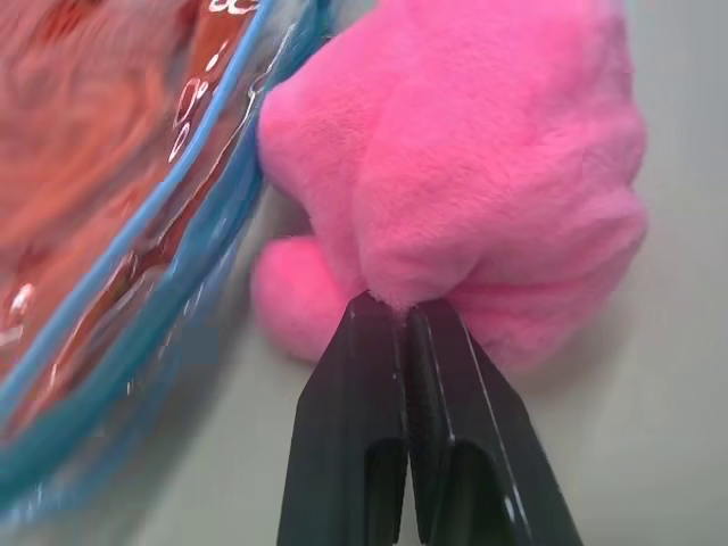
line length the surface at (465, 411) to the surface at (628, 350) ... 3 inches.
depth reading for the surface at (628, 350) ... 4 inches.
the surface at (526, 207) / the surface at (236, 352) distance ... 4 inches.
